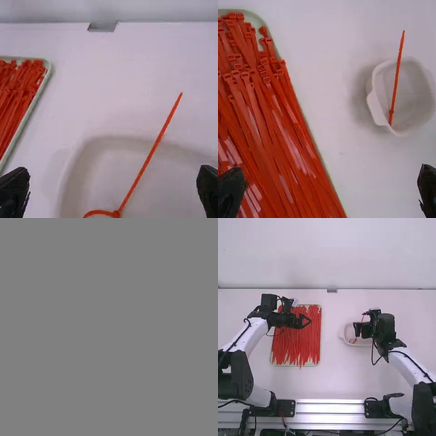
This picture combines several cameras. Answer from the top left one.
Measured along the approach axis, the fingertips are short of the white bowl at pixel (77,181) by 4 inches.
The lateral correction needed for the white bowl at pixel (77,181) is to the left.
